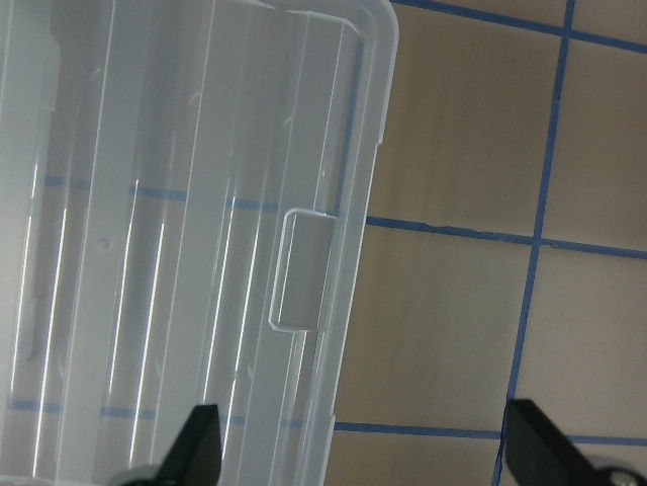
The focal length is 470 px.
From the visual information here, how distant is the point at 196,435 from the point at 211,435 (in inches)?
0.45

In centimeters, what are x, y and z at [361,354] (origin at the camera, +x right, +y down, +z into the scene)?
(4.1, 12.7, 53.5)

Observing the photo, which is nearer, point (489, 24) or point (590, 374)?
point (489, 24)

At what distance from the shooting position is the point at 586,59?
53.1 centimetres

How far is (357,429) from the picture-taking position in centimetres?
54.4

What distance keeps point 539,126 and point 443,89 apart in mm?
120

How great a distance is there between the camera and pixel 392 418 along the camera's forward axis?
54.8 cm

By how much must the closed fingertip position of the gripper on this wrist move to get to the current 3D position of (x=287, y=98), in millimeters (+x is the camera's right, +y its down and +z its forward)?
(-52, -209, 335)

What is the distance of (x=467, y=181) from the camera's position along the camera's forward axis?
0.529m

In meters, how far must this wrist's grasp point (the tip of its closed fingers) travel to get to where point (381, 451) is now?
0.434

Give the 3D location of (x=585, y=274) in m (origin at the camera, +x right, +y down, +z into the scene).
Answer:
(0.310, 0.038, 0.559)

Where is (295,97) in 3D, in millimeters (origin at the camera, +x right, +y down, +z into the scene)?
(-32, -153, 495)

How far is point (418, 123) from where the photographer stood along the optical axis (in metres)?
0.515

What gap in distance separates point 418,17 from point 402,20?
0.055 ft

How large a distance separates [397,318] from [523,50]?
33.0cm

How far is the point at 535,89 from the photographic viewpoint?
1.730ft

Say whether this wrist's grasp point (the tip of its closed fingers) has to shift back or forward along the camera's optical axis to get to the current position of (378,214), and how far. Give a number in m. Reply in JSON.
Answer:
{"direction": "forward", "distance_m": 0.360}

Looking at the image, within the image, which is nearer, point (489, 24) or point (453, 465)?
point (489, 24)

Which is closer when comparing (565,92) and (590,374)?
(565,92)

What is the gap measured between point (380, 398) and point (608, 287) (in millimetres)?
305

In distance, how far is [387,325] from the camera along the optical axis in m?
0.535

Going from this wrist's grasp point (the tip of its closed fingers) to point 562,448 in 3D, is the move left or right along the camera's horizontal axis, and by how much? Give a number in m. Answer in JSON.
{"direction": "right", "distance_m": 0.046}

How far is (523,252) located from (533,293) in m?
0.050

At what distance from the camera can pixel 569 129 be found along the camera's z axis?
53.7 cm

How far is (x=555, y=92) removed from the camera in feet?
1.741
